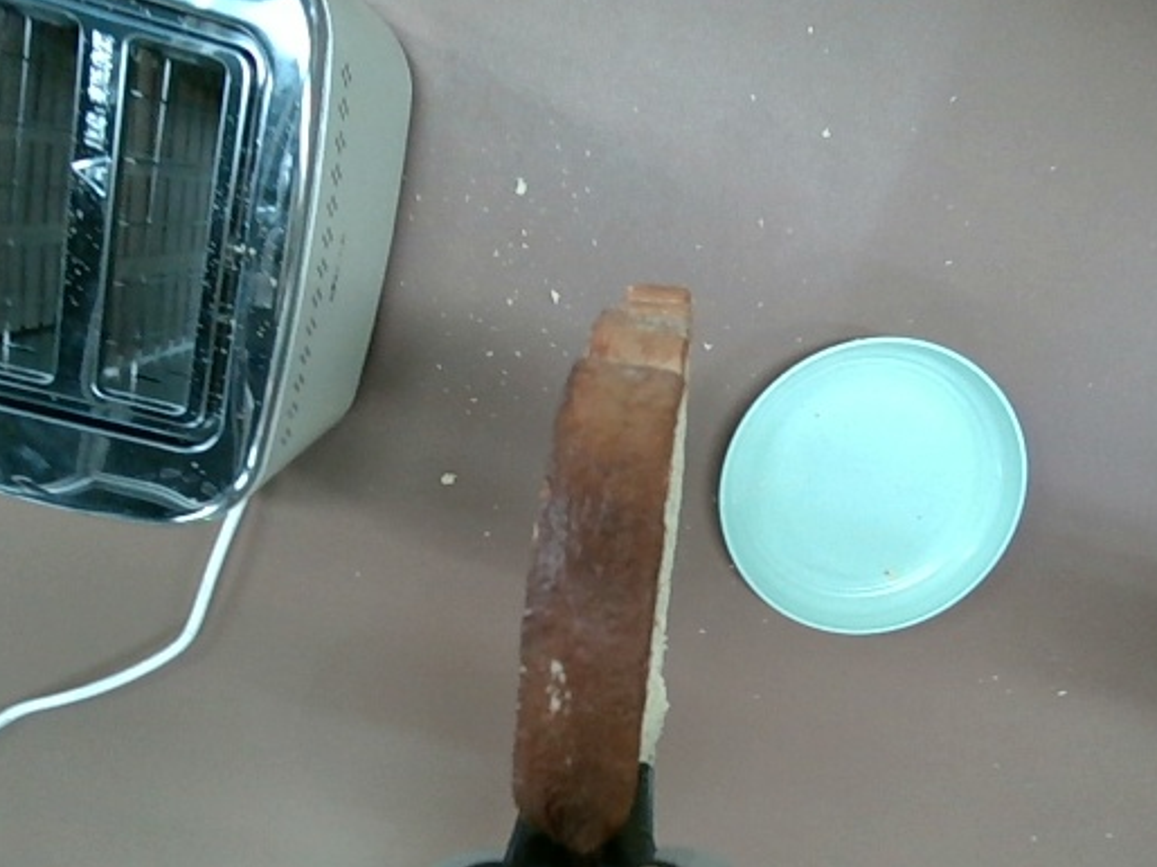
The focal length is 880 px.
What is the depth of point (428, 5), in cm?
47.7
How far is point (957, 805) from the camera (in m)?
0.654
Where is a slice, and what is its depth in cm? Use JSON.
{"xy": [597, 586], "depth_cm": 11.4}
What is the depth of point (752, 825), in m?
0.650
